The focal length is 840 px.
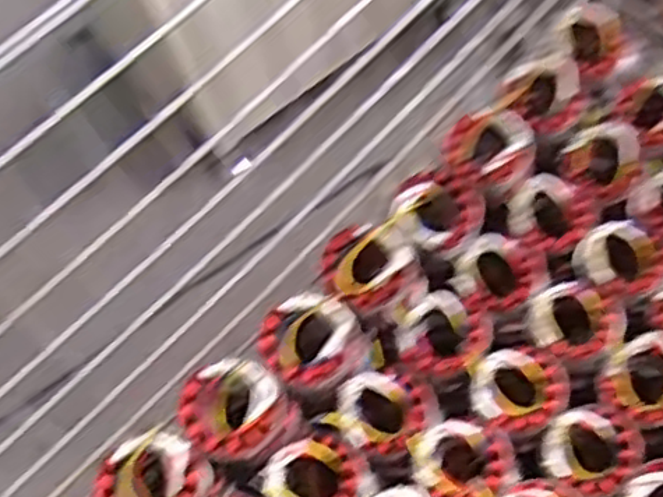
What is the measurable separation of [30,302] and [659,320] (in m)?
0.542

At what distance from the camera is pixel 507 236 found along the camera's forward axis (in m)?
0.841

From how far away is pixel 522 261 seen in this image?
82.9 centimetres

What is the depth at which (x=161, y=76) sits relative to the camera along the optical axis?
58.6 cm

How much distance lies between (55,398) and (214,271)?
0.162 meters

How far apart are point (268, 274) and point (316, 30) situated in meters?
0.235

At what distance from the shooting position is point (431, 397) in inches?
30.60

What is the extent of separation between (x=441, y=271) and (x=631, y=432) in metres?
0.243

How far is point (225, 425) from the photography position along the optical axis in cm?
77.7

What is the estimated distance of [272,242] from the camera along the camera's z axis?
770 mm

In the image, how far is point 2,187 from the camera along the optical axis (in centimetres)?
55.2

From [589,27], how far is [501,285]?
0.299 m

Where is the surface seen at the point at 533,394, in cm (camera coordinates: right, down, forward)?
(19.7, 14.1, 78.4)

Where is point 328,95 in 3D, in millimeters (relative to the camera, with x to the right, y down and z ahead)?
(3, -120, 704)

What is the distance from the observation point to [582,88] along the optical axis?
2.894ft

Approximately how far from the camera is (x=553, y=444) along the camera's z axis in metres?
0.724

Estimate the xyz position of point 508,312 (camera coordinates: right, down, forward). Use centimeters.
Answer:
(17.9, 6.4, 82.3)

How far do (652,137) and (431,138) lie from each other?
0.251 metres
